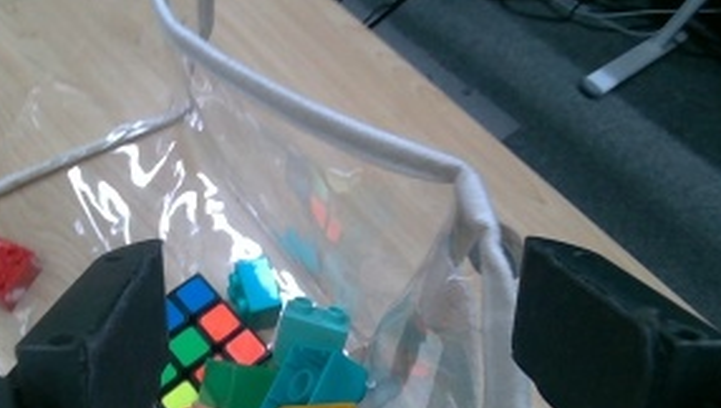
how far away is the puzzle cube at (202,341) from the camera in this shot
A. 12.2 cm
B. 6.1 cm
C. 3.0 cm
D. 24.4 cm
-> D. 24.4 cm
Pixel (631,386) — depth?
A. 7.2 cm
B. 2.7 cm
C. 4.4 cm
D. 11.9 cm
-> A. 7.2 cm
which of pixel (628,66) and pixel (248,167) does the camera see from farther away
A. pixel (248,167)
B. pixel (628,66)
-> B. pixel (628,66)
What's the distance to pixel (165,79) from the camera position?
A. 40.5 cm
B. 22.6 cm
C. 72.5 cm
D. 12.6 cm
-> A. 40.5 cm
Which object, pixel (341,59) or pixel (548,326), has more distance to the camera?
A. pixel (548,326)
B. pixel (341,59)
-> B. pixel (341,59)
